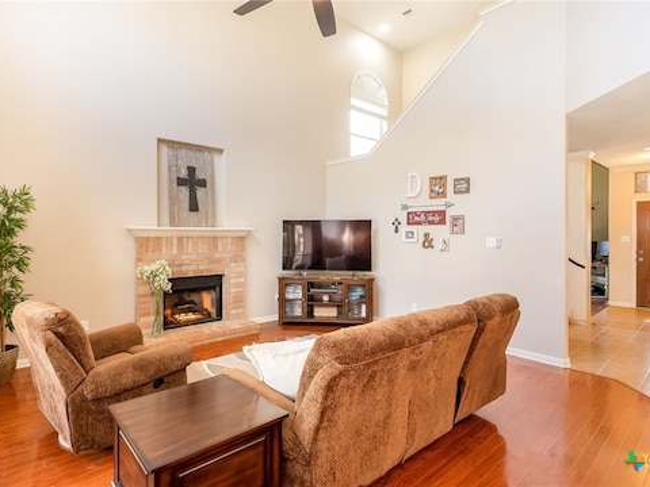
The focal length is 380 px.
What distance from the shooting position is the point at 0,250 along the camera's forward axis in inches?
124

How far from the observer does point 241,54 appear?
543cm

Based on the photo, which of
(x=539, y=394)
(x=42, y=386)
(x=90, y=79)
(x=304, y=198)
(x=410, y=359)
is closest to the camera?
(x=410, y=359)

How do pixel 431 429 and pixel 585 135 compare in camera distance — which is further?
pixel 585 135

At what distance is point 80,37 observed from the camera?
158 inches

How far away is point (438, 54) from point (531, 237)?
4.99 meters

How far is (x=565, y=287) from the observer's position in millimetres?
4180

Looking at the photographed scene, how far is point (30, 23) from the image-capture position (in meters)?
3.70

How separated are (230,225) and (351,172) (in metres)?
2.22

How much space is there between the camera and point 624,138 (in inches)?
207

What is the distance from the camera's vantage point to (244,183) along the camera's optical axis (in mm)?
5514

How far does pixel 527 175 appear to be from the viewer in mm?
4399

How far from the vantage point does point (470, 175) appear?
487 cm

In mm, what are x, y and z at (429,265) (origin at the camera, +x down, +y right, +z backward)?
(309, 1435, -5349)

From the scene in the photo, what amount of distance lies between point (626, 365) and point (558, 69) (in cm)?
319

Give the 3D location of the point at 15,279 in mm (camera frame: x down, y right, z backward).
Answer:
(328, -2841, -3227)

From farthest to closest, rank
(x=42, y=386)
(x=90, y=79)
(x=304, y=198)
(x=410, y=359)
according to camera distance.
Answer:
(x=304, y=198) > (x=90, y=79) > (x=42, y=386) > (x=410, y=359)

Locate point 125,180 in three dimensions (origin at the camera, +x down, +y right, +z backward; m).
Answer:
(-0.77, -2.44, -4.38)

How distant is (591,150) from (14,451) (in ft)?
24.6

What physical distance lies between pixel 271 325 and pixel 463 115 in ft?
12.8

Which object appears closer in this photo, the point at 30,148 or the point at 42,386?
the point at 42,386

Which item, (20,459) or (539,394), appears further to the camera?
(539,394)

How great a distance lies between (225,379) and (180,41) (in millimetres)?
4633
